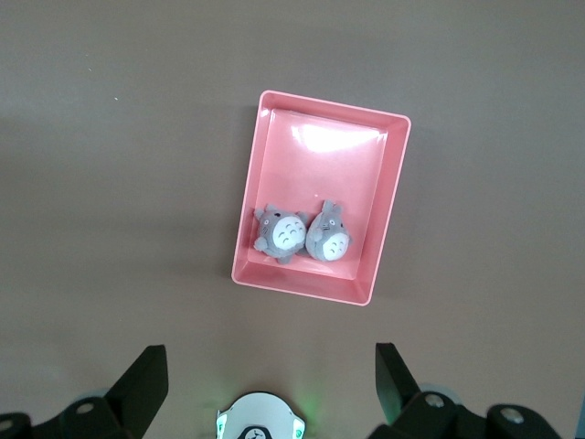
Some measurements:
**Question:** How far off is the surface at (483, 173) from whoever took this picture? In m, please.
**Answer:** 0.658 metres.

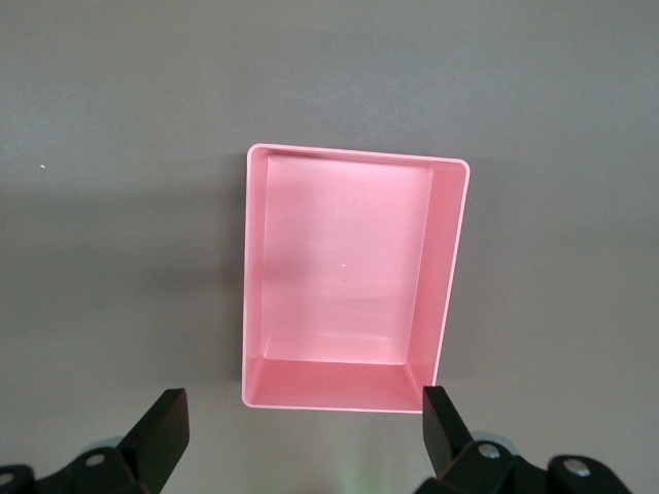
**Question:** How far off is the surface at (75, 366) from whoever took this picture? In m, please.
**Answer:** 0.583 metres.

